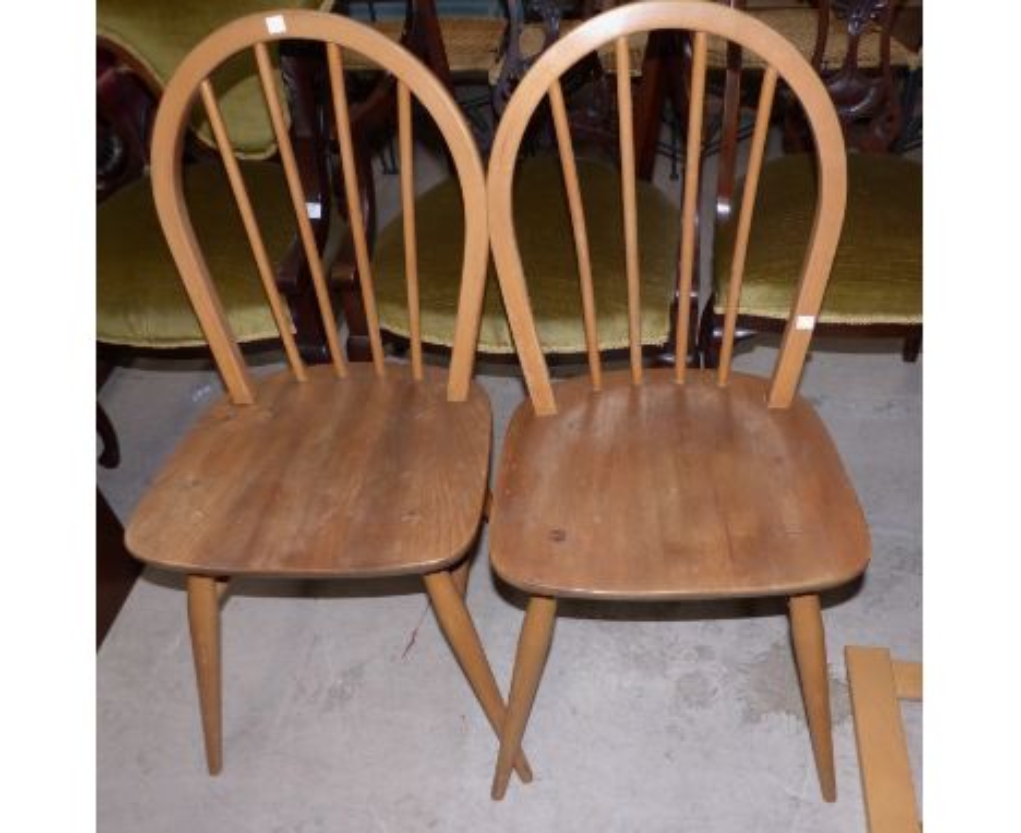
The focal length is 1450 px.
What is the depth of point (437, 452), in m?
1.73
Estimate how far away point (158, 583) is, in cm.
217.7
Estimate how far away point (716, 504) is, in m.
1.62
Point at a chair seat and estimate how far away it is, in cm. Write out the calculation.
Pixel: (673, 496)
Edges: (498, 487), (856, 500)
Span in pixels = sqrt((856 - 498)^2 + (500 - 487)^2) = 358 px
Actual span: about 40.5 cm
Depth = focal length * actual span / span in pixels = 1450 * 40.5 / 358 = 164.0 cm
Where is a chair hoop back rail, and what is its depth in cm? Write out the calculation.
Pixel: (184, 230)
Edges: (223, 29), (450, 400)
Span in pixels = sqrt((450 - 223)^2 + (400 - 29)^2) = 435 px
Actual span: about 49.0 cm
Depth = focal length * actual span / span in pixels = 1450 * 49.0 / 435 = 163.3 cm
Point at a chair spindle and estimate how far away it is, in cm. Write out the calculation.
Pixel: (692, 195)
Edges: (679, 378), (701, 33)
Span in pixels = sqrt((701 - 679)^2 + (378 - 33)^2) = 346 px
Actual span: about 40.2 cm
Depth = focal length * actual span / span in pixels = 1450 * 40.2 / 346 = 168.5 cm
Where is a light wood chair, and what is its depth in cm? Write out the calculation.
Pixel: (330, 417)
Edges: (219, 764), (304, 11)
Span in pixels = sqrt((304 - 219)^2 + (764 - 11)^2) = 758 px
Actual span: about 88.8 cm
Depth = focal length * actual span / span in pixels = 1450 * 88.8 / 758 = 169.9 cm
